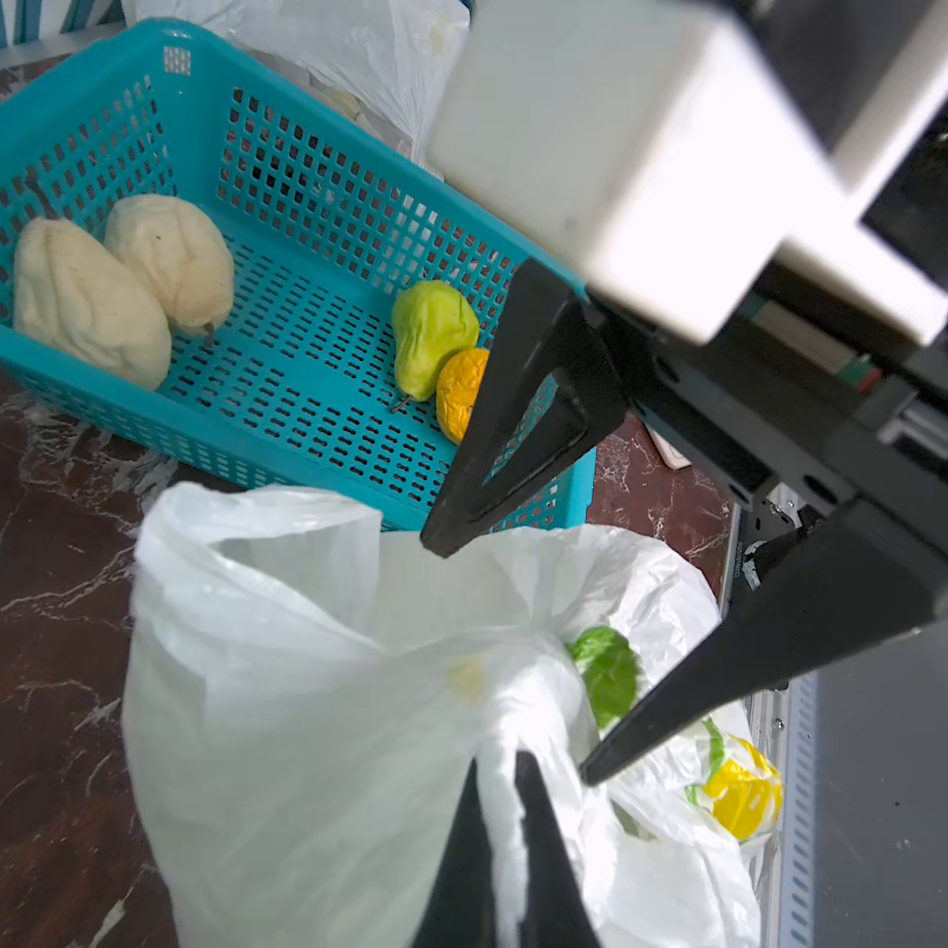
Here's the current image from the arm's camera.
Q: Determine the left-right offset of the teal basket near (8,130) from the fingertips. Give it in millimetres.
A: 239 millimetres left.
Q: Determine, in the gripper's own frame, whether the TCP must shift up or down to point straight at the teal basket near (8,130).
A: Up.
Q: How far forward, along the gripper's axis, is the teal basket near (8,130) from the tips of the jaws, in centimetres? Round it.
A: 24 centimetres.
